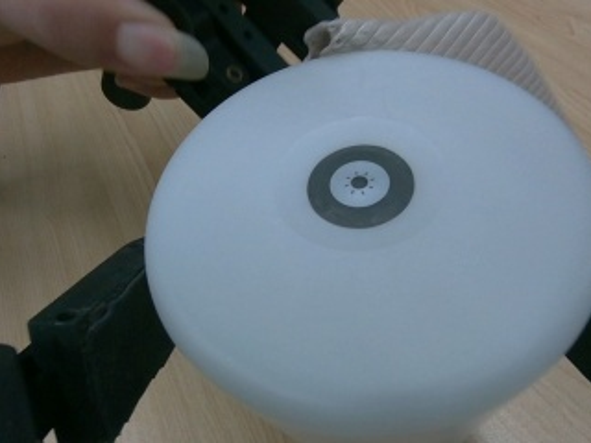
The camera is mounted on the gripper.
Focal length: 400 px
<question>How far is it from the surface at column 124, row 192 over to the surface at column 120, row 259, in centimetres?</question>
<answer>Around 19.7cm</answer>
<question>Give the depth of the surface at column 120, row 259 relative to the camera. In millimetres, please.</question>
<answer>Around 79mm</answer>
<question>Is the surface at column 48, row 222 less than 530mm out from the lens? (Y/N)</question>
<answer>Y</answer>
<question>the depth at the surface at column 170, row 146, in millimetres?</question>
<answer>Around 277mm</answer>
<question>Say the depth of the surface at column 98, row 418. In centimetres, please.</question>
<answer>Around 6.4cm</answer>
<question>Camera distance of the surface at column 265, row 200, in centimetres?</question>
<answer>Around 6.8cm</answer>
